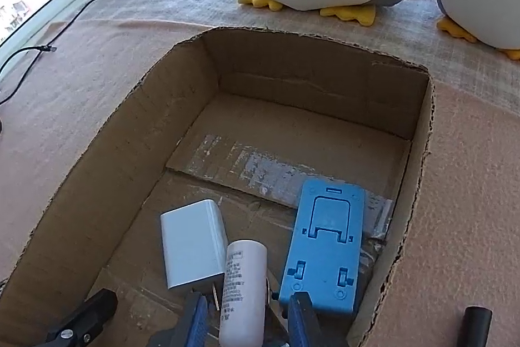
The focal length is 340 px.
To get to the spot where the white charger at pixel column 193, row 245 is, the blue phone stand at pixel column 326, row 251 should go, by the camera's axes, 6.9 cm to the left, 0.2 cm up and 1.1 cm forward.
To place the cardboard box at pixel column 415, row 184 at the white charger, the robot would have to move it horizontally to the left in the image.
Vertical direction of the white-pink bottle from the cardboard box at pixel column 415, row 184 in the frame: down
